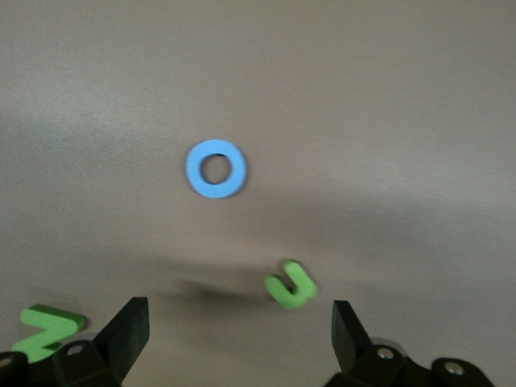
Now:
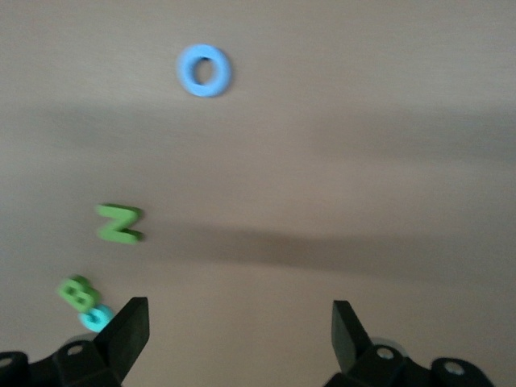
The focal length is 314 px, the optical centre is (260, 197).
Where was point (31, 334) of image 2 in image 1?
out of view
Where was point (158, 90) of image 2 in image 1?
[153, 179]
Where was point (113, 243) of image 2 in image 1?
hidden
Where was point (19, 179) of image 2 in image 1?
out of view
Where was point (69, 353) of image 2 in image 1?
on the gripper
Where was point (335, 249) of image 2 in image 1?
out of view
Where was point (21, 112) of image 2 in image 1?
out of view
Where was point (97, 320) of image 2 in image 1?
out of view
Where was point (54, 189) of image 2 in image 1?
out of view
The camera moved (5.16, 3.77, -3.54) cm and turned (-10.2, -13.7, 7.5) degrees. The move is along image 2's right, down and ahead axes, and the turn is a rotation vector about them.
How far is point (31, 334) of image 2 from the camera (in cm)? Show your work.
Match in image 1: out of view, so can't triangulate
Estimated depth ≈ 30.1 cm
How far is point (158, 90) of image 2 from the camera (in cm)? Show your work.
Match in image 1: (153, 179)
Lens distortion: small
Corrected for the turn = (153, 179) rotated by (10.2, 13.7, -7.5) degrees = (225, 133)
Shift in x = 225 − 158 = 67 px
Pixels from centre = 225 − 260 = -35 px
Depth = (focal length × move right − pixels from centre × move ahead) ÷ shift = (314 × 5.16 − (-35) × (-3.54)) ÷ 67 = (1620.24 − 123.9) ÷ 67 = 1496.34 ÷ 67 = 22.3 cm
